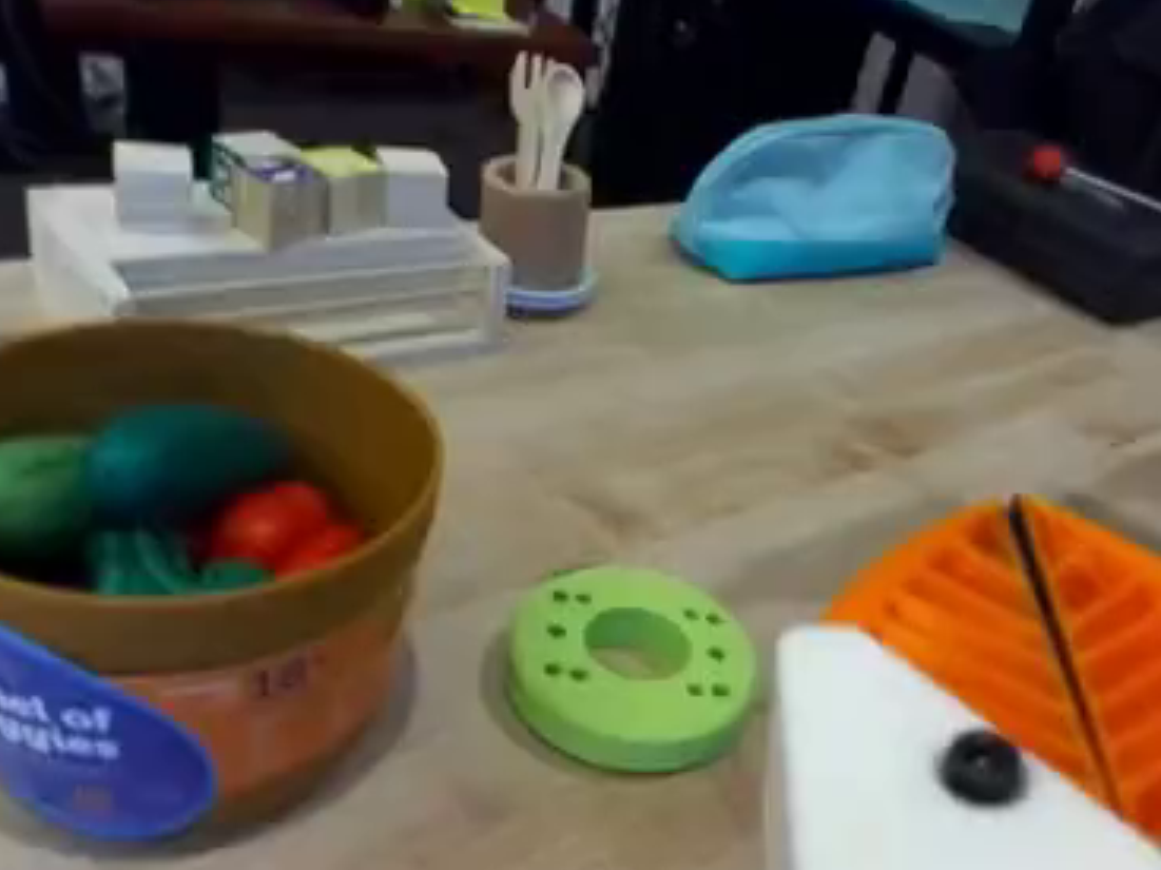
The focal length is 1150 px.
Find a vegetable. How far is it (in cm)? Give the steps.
Location: (178, 453)
Opposite edges: (186, 406), (186, 520)
Apparent span = 520 - 406 = 114 px
Real span ≈ 3.1 cm
Distance from the camera = focal length * real span / apparent span = 1150 * 3.1 / 114 = 31.3 cm
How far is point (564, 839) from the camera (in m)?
0.35
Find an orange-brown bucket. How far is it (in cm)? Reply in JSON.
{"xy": [156, 713], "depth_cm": 27.6}
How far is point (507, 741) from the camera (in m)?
0.38
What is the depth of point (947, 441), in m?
0.63
